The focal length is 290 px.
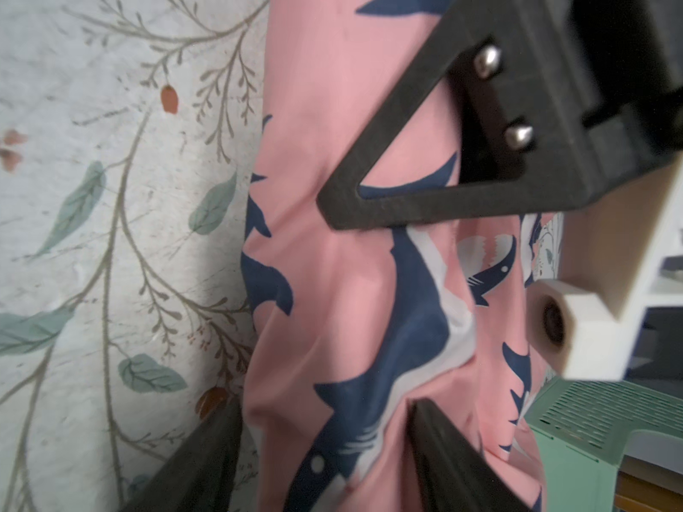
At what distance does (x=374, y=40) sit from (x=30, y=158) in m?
0.10

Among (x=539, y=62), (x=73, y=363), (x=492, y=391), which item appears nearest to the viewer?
(x=539, y=62)

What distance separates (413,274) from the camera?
8.9 centimetres

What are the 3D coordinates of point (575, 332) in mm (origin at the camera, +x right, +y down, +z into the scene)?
(82, 25, 104)

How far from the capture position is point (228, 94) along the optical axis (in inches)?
4.26

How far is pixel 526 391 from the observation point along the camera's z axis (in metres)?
0.22

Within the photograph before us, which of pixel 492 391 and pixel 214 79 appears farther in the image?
pixel 492 391

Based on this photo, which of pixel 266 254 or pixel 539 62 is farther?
pixel 266 254

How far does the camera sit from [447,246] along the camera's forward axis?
0.10 meters

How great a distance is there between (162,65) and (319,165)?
0.206 ft

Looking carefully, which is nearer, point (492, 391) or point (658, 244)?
point (658, 244)

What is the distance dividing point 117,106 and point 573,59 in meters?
0.13

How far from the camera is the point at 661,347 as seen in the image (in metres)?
0.10

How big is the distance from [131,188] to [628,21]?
0.14 meters

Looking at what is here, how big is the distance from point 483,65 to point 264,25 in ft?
0.29

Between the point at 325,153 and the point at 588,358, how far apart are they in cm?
11.4

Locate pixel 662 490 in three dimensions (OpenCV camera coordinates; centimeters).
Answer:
(30.0, 20.5, 28.5)

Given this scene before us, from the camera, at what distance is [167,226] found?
100 millimetres

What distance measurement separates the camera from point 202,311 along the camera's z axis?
0.11 m

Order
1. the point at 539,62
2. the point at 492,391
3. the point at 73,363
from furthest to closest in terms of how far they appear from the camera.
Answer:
the point at 492,391
the point at 73,363
the point at 539,62

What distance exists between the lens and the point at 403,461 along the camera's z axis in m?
0.09

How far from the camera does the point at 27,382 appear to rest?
0.08 m

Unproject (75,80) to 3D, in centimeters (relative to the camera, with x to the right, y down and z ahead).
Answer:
(-7.9, -4.8, 8.1)
